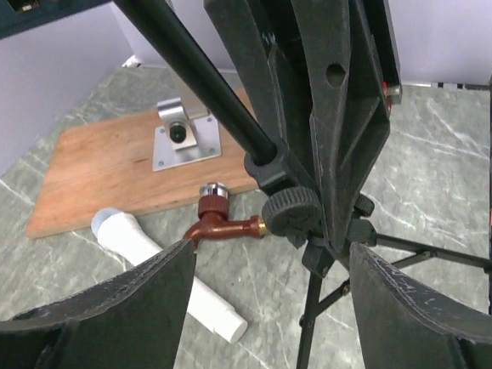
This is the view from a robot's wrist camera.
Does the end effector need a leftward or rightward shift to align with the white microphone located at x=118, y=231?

left

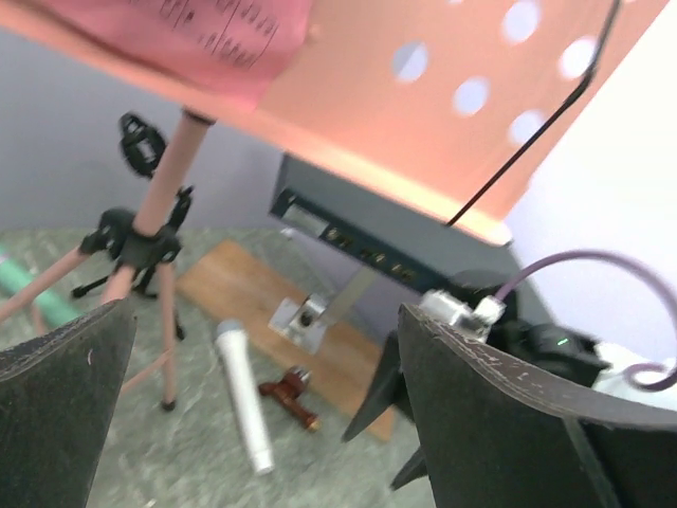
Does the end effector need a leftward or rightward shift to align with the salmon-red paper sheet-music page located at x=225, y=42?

left

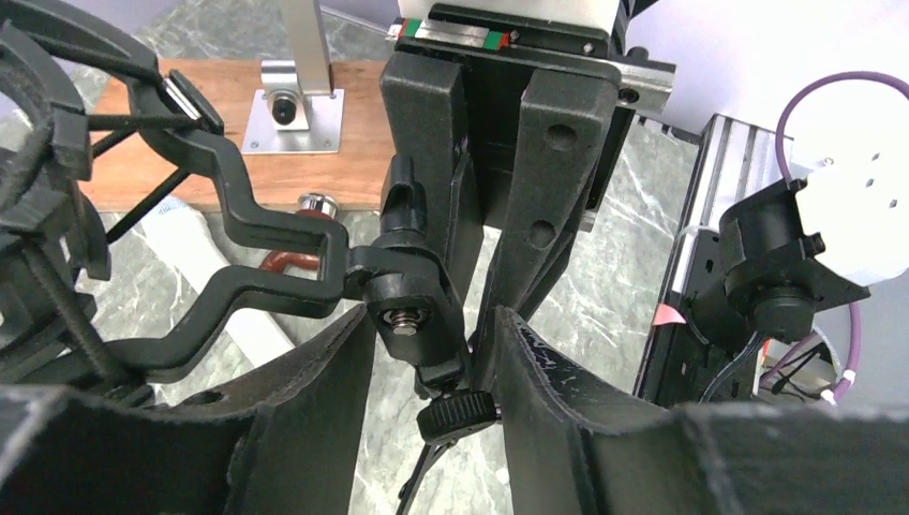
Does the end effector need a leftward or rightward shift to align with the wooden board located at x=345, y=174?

left

